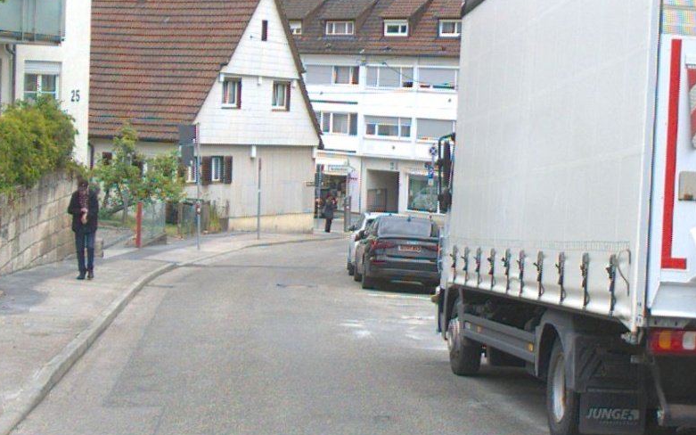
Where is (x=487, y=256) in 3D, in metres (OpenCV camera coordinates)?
(1.16, 0.31, 11.94)

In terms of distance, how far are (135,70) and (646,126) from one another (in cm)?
5278

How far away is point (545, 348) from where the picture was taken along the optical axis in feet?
34.3

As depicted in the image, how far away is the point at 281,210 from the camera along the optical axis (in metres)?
61.6

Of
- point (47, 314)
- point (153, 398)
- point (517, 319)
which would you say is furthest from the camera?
point (47, 314)

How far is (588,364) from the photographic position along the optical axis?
934 cm

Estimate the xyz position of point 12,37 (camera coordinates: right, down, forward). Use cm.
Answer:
(-677, -344, 2903)

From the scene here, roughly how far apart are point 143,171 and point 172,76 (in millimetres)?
6684

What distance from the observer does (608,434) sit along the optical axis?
937cm

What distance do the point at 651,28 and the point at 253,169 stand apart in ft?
172

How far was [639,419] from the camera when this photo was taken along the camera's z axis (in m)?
9.39

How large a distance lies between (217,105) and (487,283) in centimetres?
4587

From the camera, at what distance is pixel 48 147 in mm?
27285

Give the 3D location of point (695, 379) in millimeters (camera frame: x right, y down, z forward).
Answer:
(1886, 838, 7796)

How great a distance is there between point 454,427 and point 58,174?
2050cm

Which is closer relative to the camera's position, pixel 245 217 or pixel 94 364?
pixel 94 364

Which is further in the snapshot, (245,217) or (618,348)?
(245,217)

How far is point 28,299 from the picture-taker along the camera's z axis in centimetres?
2052

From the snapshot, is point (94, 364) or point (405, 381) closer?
point (405, 381)

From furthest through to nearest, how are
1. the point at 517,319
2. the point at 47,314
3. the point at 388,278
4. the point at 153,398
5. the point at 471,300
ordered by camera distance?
1. the point at 388,278
2. the point at 47,314
3. the point at 471,300
4. the point at 517,319
5. the point at 153,398

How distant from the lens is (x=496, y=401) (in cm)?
1199

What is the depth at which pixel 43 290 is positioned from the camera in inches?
863

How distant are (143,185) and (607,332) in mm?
43907
